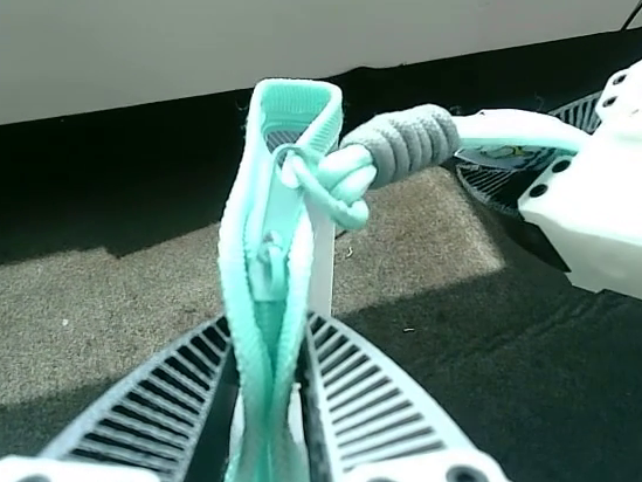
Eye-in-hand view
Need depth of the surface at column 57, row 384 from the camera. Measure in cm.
28.6
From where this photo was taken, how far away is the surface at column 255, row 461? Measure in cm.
11.2
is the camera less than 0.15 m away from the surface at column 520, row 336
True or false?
False
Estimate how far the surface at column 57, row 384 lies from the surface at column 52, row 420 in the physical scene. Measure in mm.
20
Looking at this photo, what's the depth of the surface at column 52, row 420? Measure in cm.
27.5
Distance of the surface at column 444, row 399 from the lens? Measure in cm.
32.0
